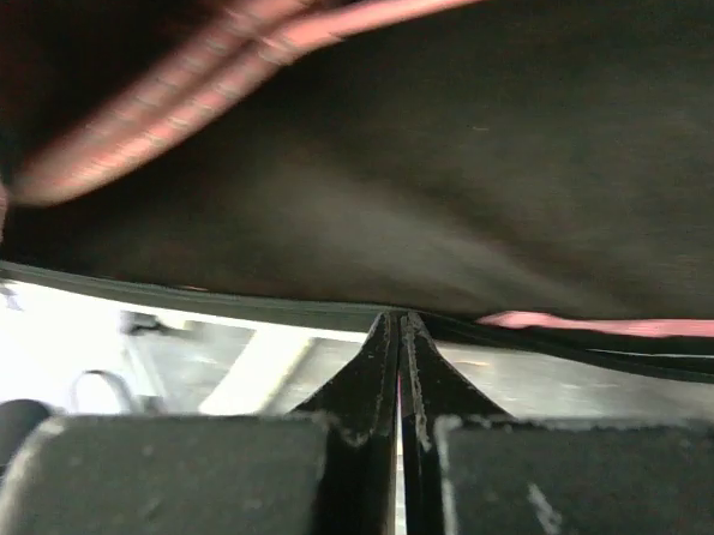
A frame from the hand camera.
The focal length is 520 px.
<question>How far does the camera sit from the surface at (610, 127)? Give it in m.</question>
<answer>0.152 metres</answer>
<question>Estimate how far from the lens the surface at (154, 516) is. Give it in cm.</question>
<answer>3.2 centimetres</answer>
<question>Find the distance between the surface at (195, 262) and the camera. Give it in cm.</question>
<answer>21.9 centimetres</answer>
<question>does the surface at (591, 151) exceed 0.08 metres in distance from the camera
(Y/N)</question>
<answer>Y</answer>
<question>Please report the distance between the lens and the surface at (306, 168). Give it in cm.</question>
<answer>20.1 centimetres</answer>
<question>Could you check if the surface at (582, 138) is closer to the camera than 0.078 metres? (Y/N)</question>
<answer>N</answer>
